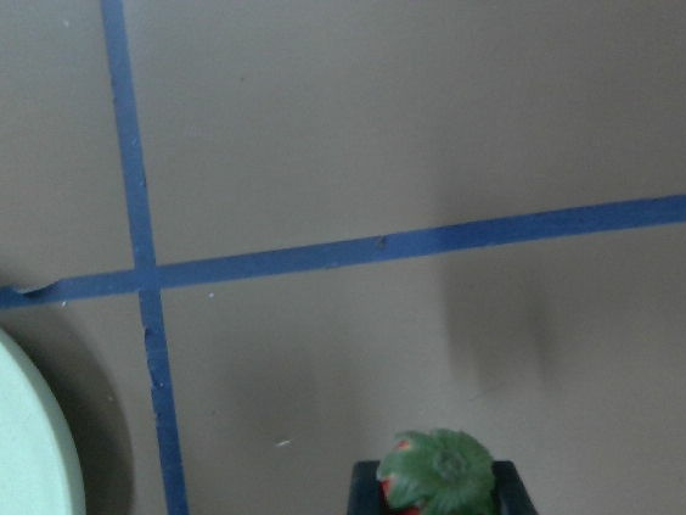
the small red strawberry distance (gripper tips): 23 mm.
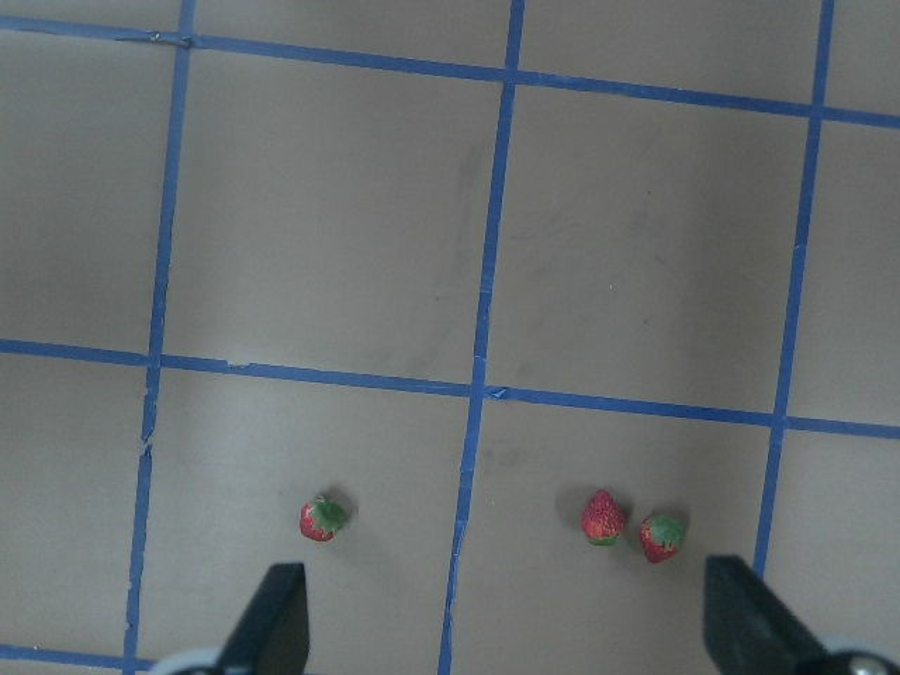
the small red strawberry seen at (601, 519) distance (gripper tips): 344 mm.
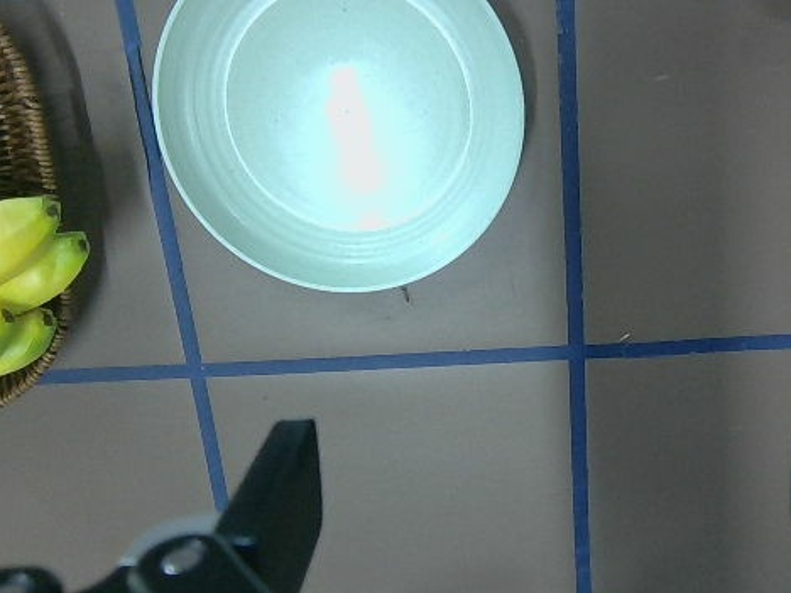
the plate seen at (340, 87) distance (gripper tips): 314 mm.
